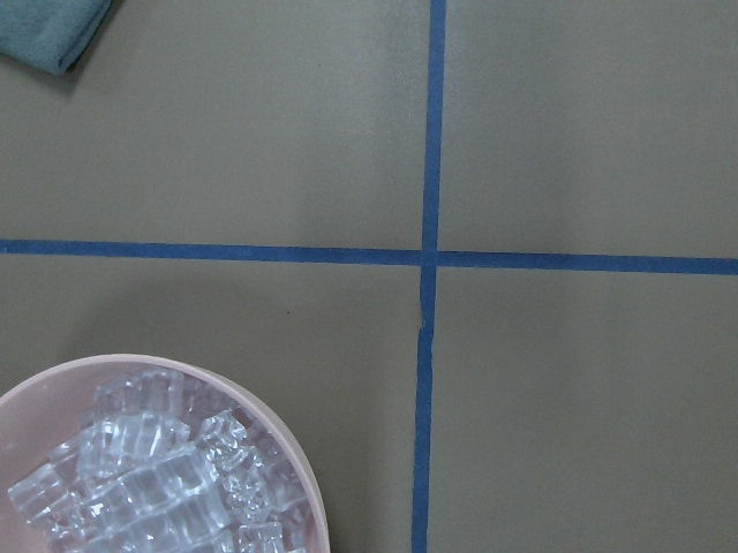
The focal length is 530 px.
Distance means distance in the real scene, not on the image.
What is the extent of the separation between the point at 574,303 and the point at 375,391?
136 mm

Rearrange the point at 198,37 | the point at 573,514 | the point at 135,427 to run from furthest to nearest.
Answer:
the point at 198,37
the point at 573,514
the point at 135,427

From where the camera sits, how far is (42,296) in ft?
1.187

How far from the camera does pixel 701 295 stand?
0.326 m

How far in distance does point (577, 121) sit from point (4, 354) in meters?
0.410

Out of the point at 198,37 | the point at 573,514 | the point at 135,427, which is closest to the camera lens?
the point at 135,427

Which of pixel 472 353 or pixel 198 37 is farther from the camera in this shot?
pixel 198 37

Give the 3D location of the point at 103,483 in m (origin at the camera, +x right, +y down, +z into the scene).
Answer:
(-0.144, 0.113, 0.287)

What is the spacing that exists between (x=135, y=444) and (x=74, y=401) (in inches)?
1.73

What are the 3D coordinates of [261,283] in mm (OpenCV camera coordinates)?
(-72, 6, 349)

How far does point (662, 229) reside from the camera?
33.0 centimetres

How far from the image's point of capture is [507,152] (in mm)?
341

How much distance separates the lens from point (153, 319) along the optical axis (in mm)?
354

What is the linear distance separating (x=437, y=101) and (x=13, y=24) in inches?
11.41

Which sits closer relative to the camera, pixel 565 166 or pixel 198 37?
pixel 565 166

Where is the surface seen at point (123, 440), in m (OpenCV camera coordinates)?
(-0.132, 0.089, 0.285)

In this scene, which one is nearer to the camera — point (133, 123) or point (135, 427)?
point (135, 427)

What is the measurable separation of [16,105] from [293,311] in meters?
0.245

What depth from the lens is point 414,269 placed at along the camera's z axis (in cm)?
34.1

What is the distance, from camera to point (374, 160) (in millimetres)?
348

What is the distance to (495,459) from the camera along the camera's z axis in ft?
1.083

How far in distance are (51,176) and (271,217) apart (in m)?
0.158

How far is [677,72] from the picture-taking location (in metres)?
0.335
